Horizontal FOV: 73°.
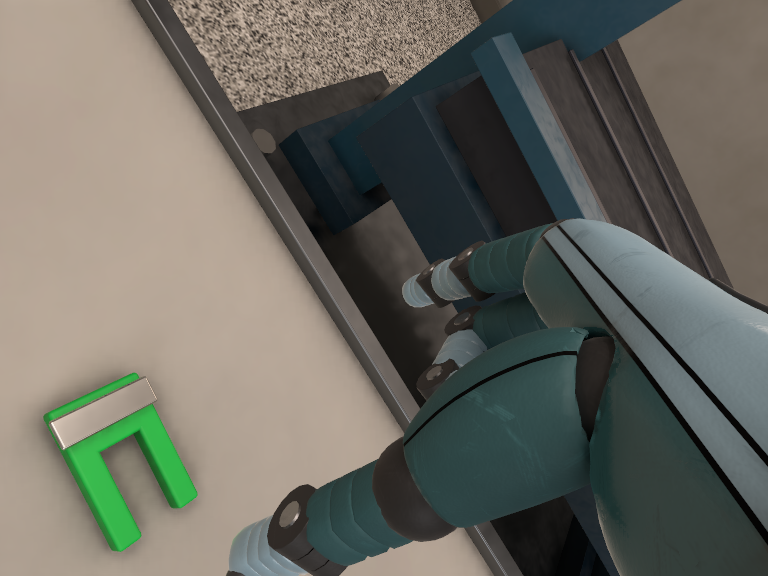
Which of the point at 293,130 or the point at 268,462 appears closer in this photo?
the point at 268,462

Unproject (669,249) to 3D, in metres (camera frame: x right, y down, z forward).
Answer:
(0.623, -0.084, 1.129)

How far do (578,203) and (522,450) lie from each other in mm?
761

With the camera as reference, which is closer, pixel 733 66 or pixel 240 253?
pixel 240 253

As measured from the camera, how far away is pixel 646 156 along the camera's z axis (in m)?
1.287

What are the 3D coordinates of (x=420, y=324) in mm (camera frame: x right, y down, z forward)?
(119, 119, 1683)

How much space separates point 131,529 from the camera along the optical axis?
247 millimetres

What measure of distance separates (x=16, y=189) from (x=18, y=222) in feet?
0.060

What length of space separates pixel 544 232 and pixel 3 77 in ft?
0.995

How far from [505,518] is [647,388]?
183.5 cm

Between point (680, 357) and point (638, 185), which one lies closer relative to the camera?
point (680, 357)

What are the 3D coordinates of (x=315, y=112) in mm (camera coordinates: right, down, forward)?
(-215, -550, 1622)

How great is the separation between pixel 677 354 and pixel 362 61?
217.8 cm

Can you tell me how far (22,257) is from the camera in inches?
10.18

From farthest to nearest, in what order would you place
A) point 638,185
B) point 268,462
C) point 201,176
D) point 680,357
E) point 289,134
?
point 289,134 → point 638,185 → point 201,176 → point 268,462 → point 680,357

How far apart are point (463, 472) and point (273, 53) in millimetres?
1841

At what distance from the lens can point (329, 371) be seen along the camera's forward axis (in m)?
0.374

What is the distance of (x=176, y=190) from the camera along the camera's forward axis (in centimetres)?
33.0

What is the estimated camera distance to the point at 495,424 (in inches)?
3.10

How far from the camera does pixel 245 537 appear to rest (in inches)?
4.52

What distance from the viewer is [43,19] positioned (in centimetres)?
30.1

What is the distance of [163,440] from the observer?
26.9cm

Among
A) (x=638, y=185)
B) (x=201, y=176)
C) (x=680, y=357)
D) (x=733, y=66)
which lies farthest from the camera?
(x=733, y=66)
